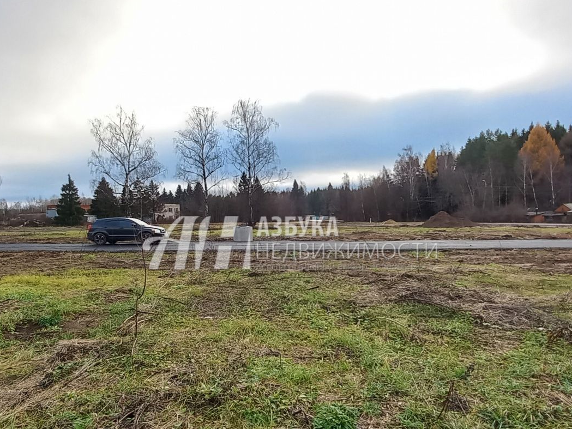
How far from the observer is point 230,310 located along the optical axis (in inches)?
215

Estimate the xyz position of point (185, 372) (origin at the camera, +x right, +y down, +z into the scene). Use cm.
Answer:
(-99, 158, 326)

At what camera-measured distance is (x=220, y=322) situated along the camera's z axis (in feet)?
15.9

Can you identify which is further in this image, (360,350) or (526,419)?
(360,350)

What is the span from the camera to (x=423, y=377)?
3087 mm

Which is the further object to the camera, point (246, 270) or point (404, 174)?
point (404, 174)

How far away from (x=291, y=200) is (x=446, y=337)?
65.9 meters

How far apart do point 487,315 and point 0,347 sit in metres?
6.42

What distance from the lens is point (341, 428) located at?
2345mm

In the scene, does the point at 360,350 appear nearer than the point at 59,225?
Yes

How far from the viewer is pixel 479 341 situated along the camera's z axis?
398 centimetres

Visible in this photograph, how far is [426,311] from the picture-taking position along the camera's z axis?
17.0 feet

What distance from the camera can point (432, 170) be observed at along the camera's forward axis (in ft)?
193

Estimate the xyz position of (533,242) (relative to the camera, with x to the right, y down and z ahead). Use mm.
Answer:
(11454, 1417, 15614)

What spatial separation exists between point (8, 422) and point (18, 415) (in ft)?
0.29

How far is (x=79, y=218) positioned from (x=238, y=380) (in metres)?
53.2

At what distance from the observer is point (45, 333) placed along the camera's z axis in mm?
4544

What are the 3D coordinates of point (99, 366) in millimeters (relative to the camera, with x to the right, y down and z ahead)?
(-1920, 1590, 3421)

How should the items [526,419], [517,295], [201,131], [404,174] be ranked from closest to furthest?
1. [526,419]
2. [517,295]
3. [201,131]
4. [404,174]

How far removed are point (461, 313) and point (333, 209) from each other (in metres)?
63.2

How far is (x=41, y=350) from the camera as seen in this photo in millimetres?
3925

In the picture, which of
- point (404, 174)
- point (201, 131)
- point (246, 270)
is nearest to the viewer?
point (246, 270)

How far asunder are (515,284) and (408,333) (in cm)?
429
